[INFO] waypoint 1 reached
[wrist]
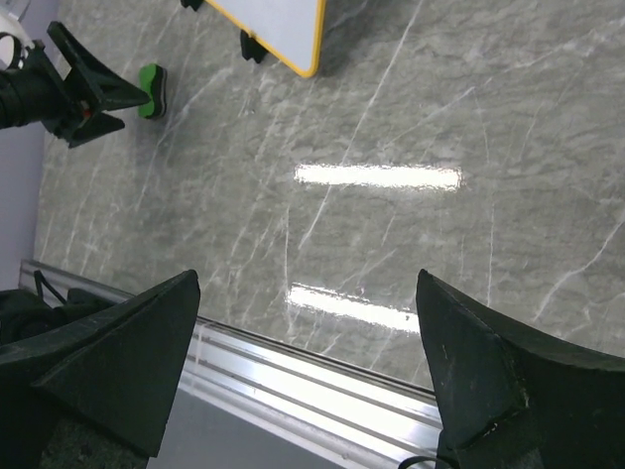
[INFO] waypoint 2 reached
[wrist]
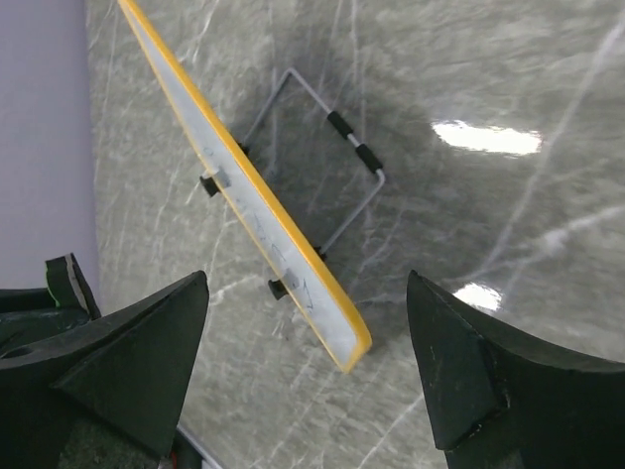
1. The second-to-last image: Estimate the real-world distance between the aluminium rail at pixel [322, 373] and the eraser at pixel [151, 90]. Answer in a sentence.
A string stretched from the aluminium rail at pixel [322, 373] to the eraser at pixel [151, 90] would measure 433 mm.
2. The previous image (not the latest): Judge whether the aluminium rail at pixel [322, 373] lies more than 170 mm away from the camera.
yep
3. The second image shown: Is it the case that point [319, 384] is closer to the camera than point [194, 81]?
yep
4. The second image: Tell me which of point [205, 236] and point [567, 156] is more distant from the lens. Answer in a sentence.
Between point [205, 236] and point [567, 156], the greater distance from the camera belongs to point [205, 236].
